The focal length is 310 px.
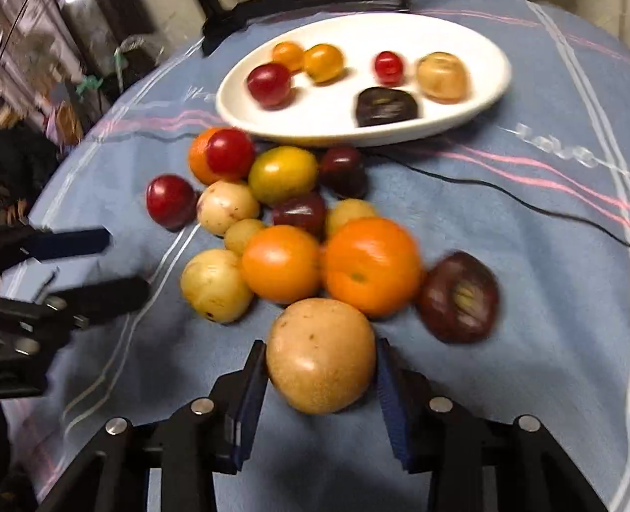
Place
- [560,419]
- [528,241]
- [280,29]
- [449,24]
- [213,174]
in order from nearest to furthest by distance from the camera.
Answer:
[560,419] < [528,241] < [213,174] < [449,24] < [280,29]

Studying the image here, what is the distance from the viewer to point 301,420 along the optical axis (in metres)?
0.123

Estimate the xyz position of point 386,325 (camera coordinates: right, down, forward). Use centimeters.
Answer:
(3.3, 3.2, 13.7)

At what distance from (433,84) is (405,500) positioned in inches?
9.82

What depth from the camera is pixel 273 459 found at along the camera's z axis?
0.378 ft

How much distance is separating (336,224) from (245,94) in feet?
0.615

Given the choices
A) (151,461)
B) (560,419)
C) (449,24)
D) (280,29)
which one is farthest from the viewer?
(280,29)

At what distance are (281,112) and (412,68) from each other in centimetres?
12.7

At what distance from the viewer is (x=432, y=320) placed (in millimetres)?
122

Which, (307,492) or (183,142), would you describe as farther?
(183,142)

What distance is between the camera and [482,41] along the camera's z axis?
198 millimetres

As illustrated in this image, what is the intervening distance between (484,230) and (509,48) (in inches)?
10.47

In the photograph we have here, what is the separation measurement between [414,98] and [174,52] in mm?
1231

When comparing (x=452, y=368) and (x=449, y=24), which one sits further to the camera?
(x=449, y=24)

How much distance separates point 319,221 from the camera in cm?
16.0

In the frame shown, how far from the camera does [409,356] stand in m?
0.127

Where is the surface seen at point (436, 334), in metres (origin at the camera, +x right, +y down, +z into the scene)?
(0.053, 0.034, 0.122)

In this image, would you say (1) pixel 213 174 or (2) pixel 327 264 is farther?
(1) pixel 213 174

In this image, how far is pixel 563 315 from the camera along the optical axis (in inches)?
4.32

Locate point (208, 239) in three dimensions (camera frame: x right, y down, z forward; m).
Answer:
(-0.071, -0.012, 0.196)

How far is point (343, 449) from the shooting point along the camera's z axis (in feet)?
0.366

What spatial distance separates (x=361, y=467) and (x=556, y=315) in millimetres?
116

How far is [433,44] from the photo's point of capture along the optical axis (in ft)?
0.781
